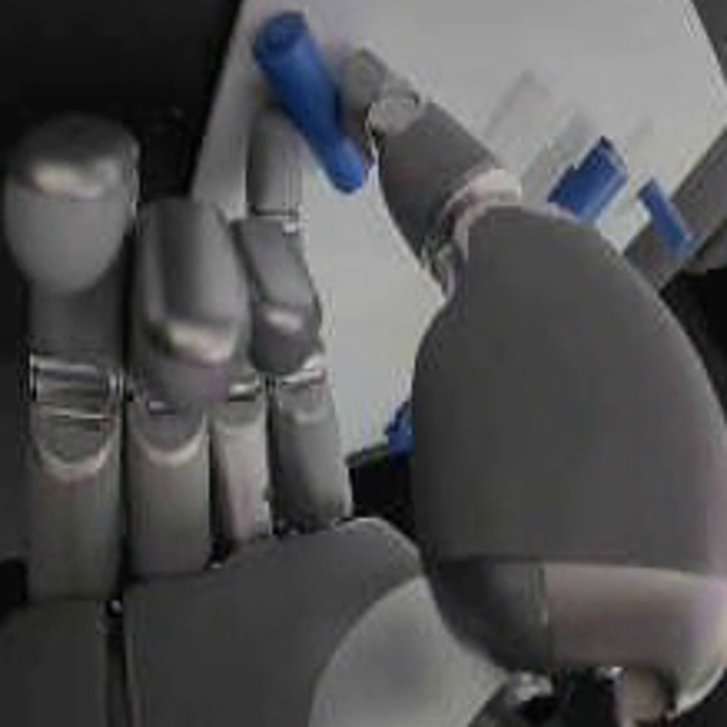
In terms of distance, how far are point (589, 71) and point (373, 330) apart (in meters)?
0.146

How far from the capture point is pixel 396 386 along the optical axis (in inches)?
12.70

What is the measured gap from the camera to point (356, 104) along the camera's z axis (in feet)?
0.345

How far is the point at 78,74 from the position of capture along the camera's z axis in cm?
8.6

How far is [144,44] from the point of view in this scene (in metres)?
0.089

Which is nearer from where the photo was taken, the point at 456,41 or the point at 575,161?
the point at 456,41

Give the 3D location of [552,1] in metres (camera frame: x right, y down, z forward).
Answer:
(0.065, -0.095, 0.121)

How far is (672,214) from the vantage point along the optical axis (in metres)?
0.238

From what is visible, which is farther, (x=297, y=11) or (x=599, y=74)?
(x=599, y=74)

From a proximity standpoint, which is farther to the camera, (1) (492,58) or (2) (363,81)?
(1) (492,58)

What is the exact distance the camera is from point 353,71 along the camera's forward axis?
4.21 inches

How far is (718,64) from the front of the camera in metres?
0.198

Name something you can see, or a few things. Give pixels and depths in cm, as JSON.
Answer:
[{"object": "short blue peg", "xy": [310, 101], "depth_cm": 10.3}]

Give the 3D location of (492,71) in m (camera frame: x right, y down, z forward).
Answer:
(0.045, -0.079, 0.135)

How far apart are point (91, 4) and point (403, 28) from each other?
0.274 ft

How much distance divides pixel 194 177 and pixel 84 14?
0.052 meters

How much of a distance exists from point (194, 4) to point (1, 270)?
96 mm

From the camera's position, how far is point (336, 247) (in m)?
0.175
